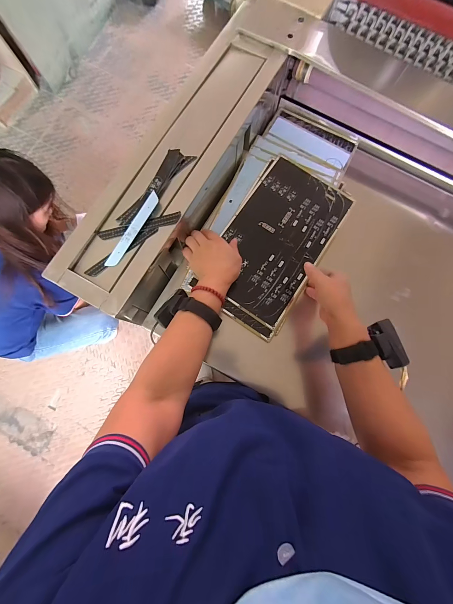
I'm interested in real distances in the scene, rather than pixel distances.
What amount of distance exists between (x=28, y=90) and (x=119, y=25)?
2.624 ft

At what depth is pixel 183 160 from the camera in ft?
1.492

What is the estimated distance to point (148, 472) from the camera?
206 mm

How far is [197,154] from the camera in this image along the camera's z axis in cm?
46.0

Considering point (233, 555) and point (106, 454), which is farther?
point (106, 454)

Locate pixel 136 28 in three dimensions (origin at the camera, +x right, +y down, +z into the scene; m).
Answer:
(-0.637, -1.925, 1.807)

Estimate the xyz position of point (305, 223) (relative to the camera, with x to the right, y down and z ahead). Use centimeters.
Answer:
(16.6, -16.4, 53.8)

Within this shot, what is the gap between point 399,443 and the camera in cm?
31.4

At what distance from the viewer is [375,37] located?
1.965 feet

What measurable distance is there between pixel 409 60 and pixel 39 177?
38.54 inches

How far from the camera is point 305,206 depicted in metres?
0.548

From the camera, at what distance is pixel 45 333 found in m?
1.046

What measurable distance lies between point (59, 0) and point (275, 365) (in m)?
2.391

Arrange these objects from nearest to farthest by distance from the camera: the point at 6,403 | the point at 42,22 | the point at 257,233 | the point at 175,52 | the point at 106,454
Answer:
the point at 106,454 < the point at 257,233 < the point at 6,403 < the point at 42,22 < the point at 175,52

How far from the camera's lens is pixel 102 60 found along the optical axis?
1725 millimetres

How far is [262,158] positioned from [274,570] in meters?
0.637

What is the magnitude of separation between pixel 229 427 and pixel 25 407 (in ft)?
4.988

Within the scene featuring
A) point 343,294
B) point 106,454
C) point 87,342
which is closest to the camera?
point 106,454

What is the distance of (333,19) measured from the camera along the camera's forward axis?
609 mm

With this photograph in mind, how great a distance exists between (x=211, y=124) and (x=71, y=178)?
1491 mm

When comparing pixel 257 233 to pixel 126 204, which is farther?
pixel 257 233

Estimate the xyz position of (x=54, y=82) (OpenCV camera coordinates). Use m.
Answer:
(-1.089, -1.389, 1.620)

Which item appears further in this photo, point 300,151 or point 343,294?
point 300,151
